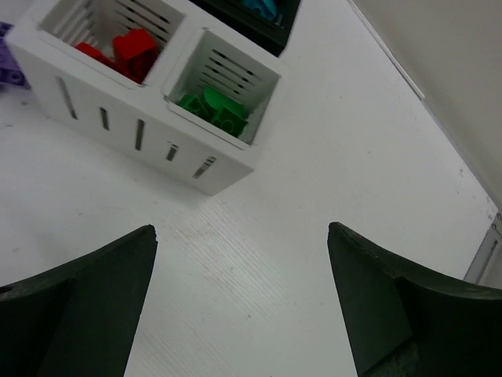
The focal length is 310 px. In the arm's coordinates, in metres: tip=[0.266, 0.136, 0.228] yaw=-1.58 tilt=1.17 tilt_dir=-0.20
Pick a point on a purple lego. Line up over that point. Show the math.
Purple lego: at (8, 67)
Where the gripper would land: (173, 255)
Offset right in the image ≈ -0.167 m
Offset up in the image ≈ 0.169 m
Image right, in the arm's axes = (cos(yaw), sin(yaw)) = (cos(-1.58), sin(-1.58)) = (-0.009, -1.000)
Image up, in the arm's axes = (-sin(yaw), cos(yaw)) = (1.000, -0.009)
Move = offset right × image right + offset up × image up = -0.167 × (-0.009, -1.000) + 0.169 × (1.000, -0.009) = (0.171, 0.165) m
Goal = tip + move = (0.266, 0.136) + (0.171, 0.165) = (0.437, 0.301) m
Length of the move = √(0.171² + 0.165²) = 0.238 m
Lined up to begin with (within 0.02 m)? 0.238 ≥ 0.02, so no
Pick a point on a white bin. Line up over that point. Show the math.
White bin: at (118, 118)
Where the gripper would land: (173, 255)
Offset right in the image ≈ -0.065 m
Offset up in the image ≈ 0.102 m
Image right, in the arm's axes = (cos(yaw), sin(yaw)) = (cos(-1.58), sin(-1.58)) = (-0.009, -1.000)
Image up, in the arm's axes = (-sin(yaw), cos(yaw)) = (1.000, -0.009)
Move = offset right × image right + offset up × image up = -0.065 × (-0.009, -1.000) + 0.102 × (1.000, -0.009) = (0.103, 0.064) m
Goal = tip + move = (0.266, 0.136) + (0.103, 0.064) = (0.369, 0.200) m
Length of the move = √(0.103² + 0.064²) = 0.121 m
Lined up to begin with (within 0.02 m)? 0.121 ≥ 0.02, so no
